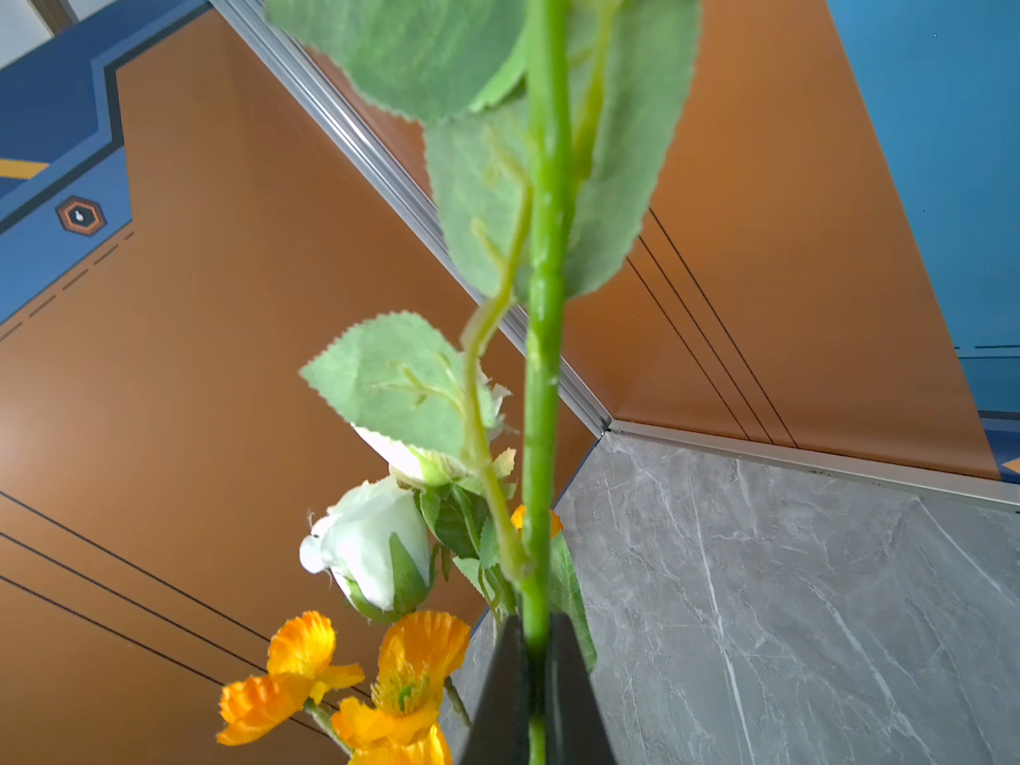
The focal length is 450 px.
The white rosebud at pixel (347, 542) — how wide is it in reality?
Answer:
The true width of the white rosebud at pixel (347, 542) is 0.055 m.
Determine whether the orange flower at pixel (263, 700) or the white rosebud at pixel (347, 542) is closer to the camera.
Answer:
Of the two, the orange flower at pixel (263, 700) and the white rosebud at pixel (347, 542), the one nearest the camera is the orange flower.
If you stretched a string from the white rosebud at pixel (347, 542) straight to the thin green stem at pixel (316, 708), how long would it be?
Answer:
The distance separating the white rosebud at pixel (347, 542) and the thin green stem at pixel (316, 708) is roughly 0.057 m.
